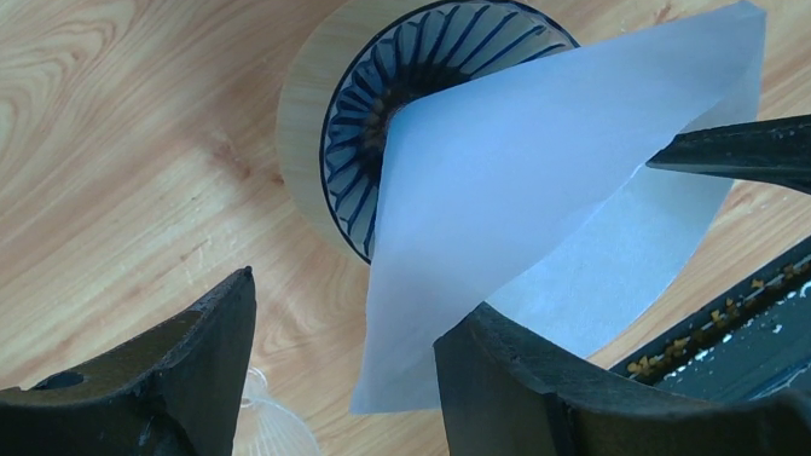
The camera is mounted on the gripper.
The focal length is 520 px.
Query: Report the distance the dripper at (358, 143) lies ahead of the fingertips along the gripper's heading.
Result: About 2.3 inches
